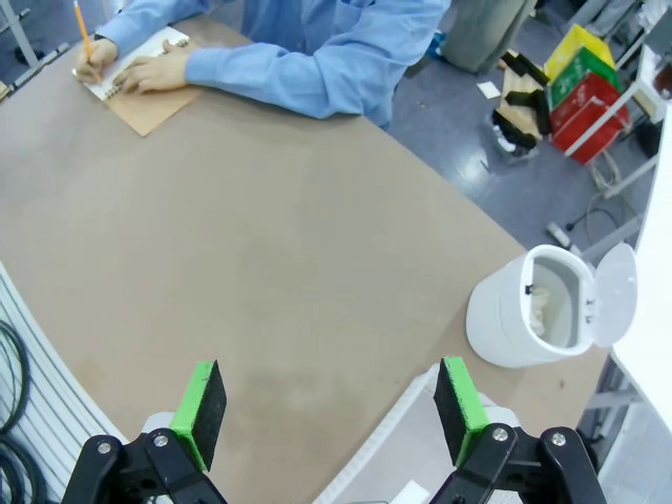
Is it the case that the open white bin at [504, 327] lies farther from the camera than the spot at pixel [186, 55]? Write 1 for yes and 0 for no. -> 0
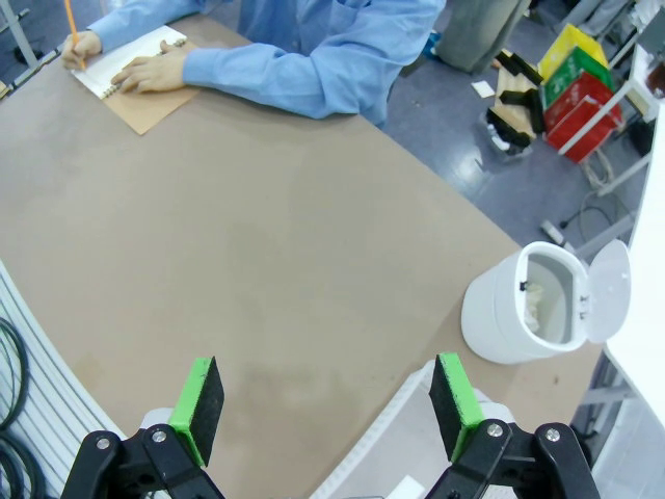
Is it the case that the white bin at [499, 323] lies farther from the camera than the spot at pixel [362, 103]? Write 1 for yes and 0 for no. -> 0
